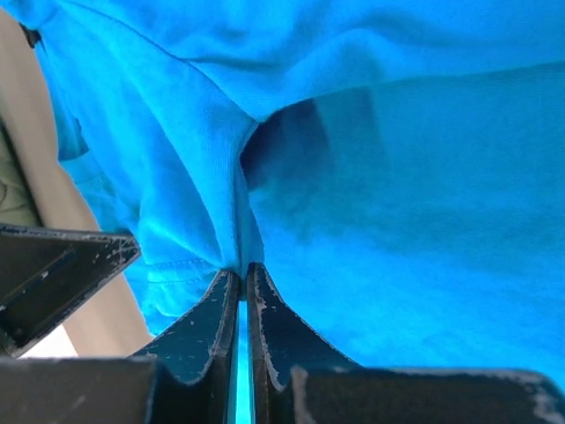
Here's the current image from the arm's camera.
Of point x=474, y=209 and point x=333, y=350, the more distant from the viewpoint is point x=474, y=209.
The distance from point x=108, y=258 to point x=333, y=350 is 190 millimeters.
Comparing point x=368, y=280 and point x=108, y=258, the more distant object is point x=108, y=258.
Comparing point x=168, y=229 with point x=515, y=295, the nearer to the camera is point x=515, y=295.
